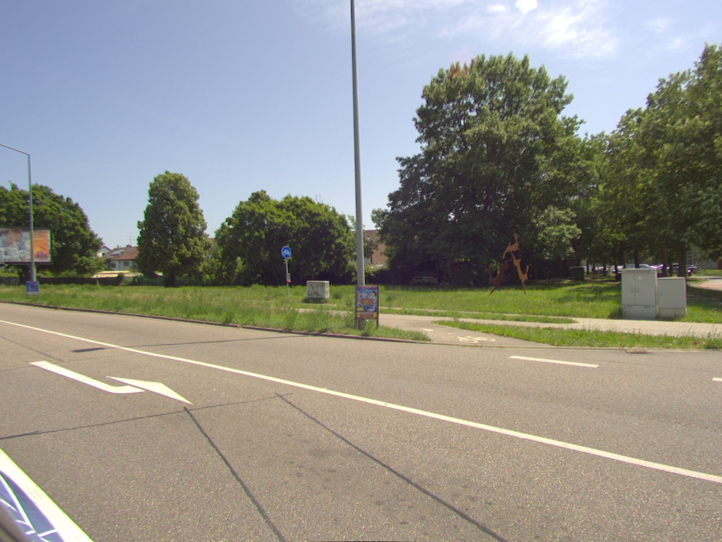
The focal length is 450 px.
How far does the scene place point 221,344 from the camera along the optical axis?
1041 cm

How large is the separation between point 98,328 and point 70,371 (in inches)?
310

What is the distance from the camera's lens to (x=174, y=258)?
5723 centimetres

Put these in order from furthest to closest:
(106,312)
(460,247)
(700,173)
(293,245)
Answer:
(293,245) > (460,247) > (700,173) > (106,312)

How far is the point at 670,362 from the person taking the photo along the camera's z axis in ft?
24.7

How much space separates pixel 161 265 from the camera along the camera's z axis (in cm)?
5719

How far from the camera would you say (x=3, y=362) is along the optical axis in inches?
328

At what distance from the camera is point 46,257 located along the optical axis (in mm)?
36365

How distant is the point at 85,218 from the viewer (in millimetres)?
69367

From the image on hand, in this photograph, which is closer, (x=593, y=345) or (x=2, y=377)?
(x=2, y=377)

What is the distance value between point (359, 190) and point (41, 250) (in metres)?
35.0

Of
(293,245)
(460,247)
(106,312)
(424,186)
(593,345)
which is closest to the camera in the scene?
(593,345)

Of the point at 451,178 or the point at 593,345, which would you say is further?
the point at 451,178

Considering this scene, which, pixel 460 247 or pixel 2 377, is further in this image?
pixel 460 247

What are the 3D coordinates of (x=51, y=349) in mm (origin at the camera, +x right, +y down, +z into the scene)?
(-6688, 1639, 9839)

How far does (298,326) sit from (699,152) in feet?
70.0

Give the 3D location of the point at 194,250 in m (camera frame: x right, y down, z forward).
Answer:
(-21.60, -2.58, 58.66)

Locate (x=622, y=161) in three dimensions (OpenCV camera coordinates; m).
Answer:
(12.32, -5.02, 20.97)

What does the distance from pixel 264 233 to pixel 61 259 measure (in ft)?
152

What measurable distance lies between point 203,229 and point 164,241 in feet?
16.7

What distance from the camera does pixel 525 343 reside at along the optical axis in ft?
32.2

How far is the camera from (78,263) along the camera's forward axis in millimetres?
68331

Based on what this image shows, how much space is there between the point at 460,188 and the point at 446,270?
15.0 m
